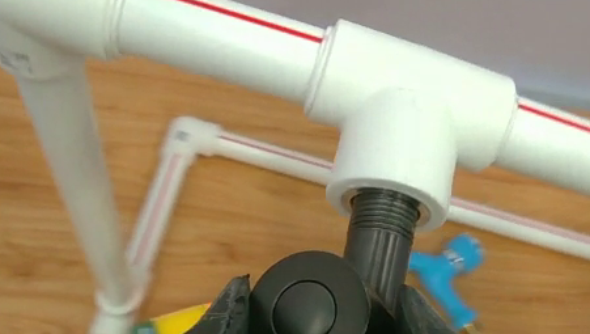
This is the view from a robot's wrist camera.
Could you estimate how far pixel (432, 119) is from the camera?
0.17 m.
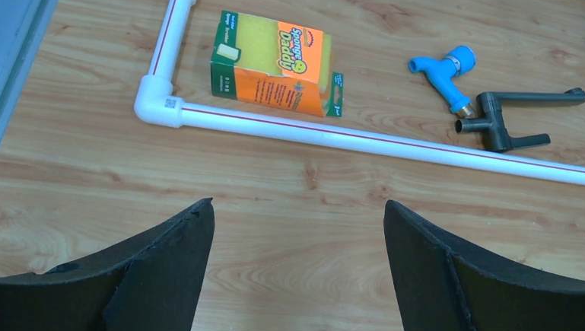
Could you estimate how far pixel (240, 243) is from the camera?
0.35 m.
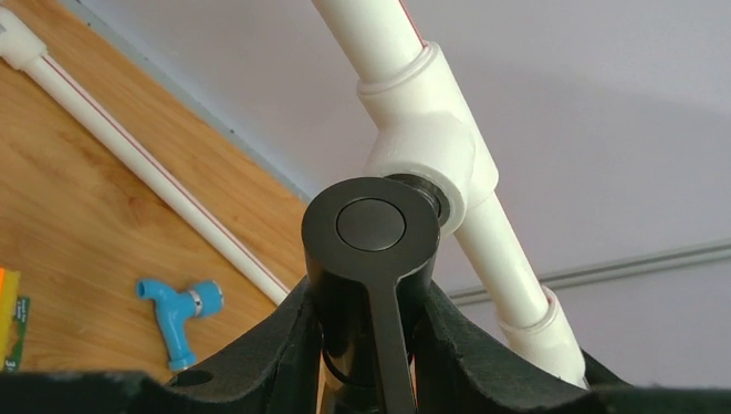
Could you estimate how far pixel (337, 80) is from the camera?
0.60 m.
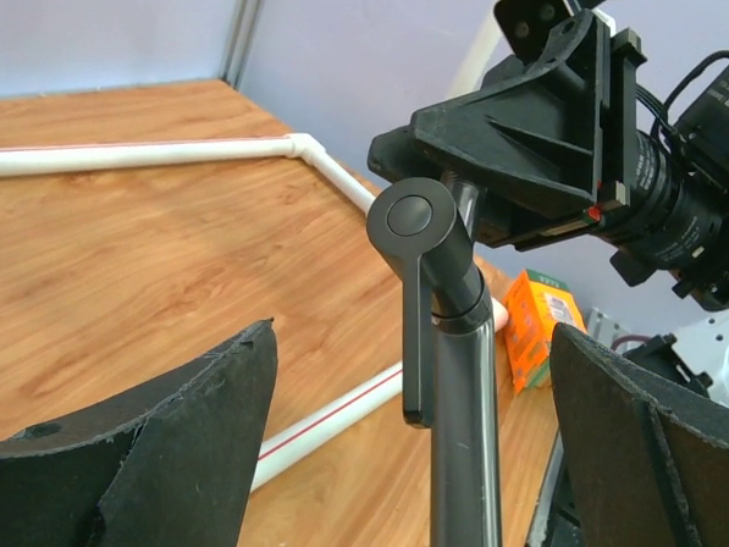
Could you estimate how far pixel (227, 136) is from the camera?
0.76 m.
